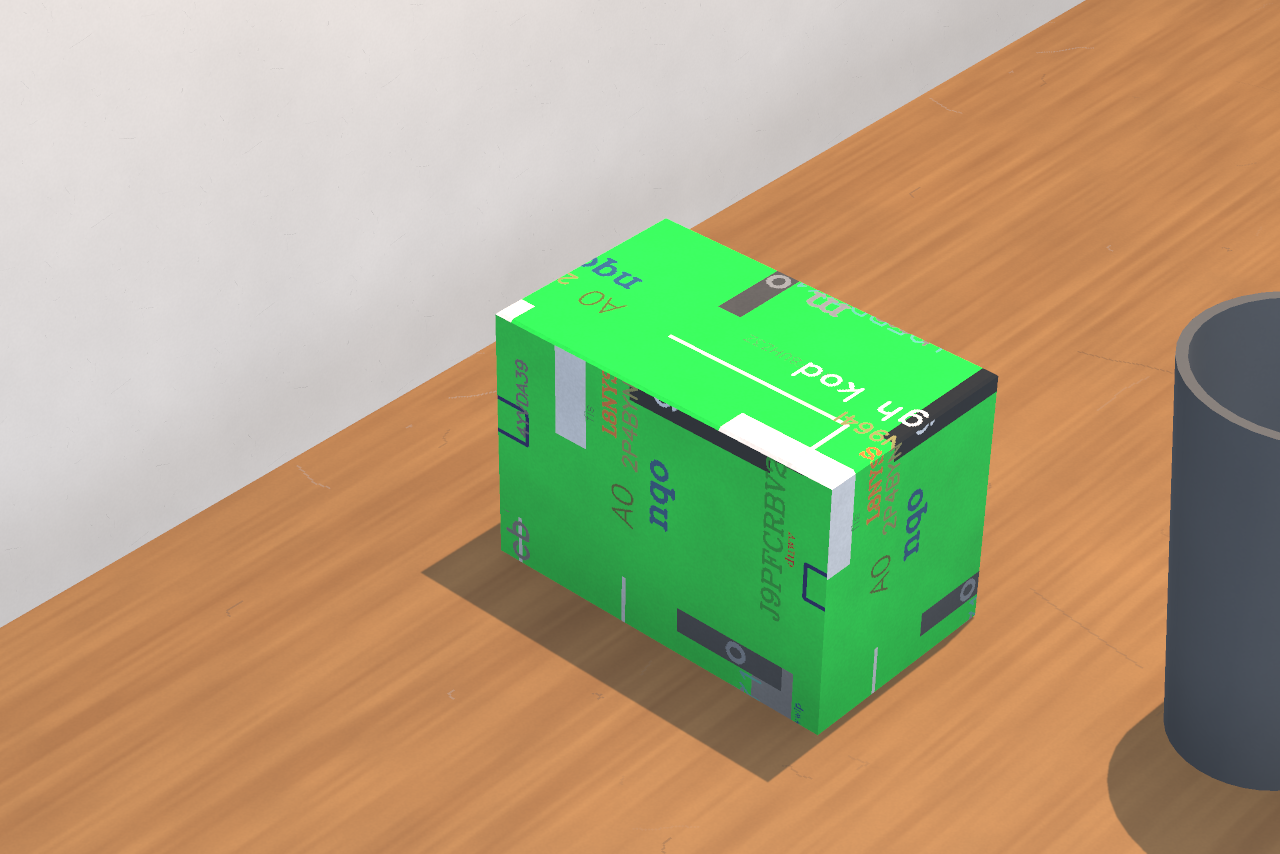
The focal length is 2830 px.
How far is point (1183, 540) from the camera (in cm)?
68.8
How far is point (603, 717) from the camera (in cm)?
73.7
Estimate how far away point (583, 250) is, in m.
0.953
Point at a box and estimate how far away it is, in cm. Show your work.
Position in the image: (743, 468)
Endpoints: (496, 360), (977, 588)
Apparent span = sqrt((977 - 496)^2 + (588 - 360)^2) = 532 px
Real span: about 14.3 cm
Depth = focal length * real span / apparent span = 2830 * 14.3 / 532 = 76.1 cm
